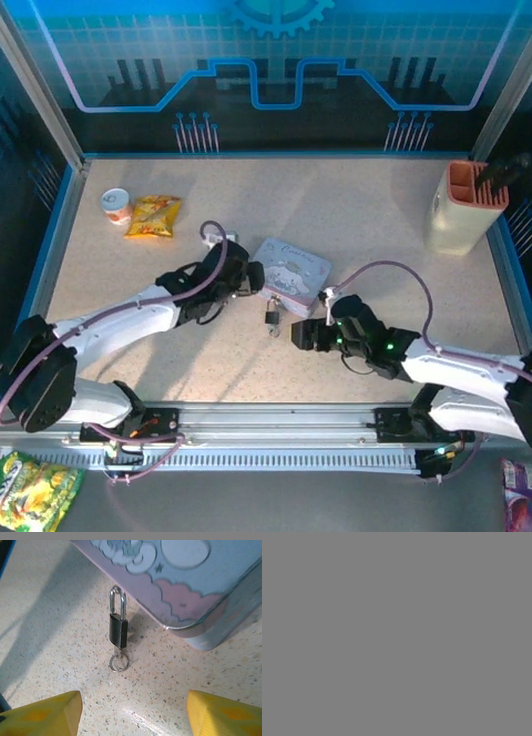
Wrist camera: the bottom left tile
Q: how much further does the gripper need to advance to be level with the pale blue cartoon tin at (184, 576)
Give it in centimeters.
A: 1.8 centimeters
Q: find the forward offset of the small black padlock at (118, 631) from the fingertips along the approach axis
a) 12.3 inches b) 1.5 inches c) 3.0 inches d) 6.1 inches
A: c)
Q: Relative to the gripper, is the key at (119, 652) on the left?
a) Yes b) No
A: a)
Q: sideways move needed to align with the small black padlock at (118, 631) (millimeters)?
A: left: 15 millimeters
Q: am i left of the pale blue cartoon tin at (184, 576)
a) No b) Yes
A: b)
